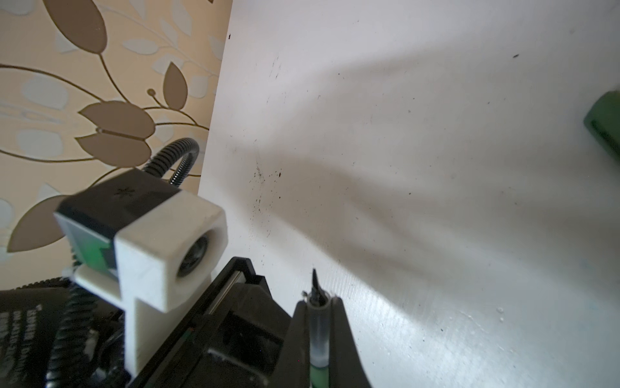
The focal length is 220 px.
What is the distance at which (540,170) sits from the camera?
0.131 m

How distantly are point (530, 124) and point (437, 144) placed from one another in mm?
53

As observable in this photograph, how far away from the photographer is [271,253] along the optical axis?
32.6 cm

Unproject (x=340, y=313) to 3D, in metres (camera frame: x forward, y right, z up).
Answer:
(0.081, 0.009, -0.044)

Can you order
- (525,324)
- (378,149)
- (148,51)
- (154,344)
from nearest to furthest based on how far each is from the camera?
(154,344)
(525,324)
(378,149)
(148,51)

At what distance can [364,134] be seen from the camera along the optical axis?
8.90 inches

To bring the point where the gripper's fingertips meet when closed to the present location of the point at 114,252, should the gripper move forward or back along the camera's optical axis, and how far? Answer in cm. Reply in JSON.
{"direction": "back", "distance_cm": 2.3}

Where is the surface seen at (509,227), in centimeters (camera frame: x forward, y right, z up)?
(13.9, 12.2, -2.4)

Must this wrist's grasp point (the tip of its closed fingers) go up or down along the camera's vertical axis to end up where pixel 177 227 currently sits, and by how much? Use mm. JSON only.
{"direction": "up", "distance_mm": 37}

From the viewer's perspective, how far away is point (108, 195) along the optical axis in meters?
0.079

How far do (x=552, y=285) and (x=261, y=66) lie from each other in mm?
461

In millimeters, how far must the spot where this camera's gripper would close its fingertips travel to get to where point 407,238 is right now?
118

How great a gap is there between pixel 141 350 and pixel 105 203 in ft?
0.222

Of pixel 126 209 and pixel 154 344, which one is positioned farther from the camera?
pixel 154 344

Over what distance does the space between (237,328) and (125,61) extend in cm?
67.4

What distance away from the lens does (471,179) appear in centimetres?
15.6

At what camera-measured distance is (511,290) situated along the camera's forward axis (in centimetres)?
13.5

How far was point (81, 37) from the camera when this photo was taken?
46.7 cm

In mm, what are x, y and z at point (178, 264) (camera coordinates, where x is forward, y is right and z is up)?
(72, -46, -24)

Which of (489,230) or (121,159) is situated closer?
(489,230)

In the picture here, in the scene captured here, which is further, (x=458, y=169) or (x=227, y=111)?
(x=227, y=111)

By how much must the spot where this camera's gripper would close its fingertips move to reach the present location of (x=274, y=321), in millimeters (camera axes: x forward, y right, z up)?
(31, -24, -21)

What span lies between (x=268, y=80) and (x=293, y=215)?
24.1 centimetres

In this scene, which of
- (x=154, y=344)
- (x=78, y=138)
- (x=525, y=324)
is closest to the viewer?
(x=154, y=344)

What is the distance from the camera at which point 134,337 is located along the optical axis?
8.9cm

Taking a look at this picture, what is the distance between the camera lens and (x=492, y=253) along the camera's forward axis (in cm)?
14.3

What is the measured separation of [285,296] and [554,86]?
31.4 centimetres
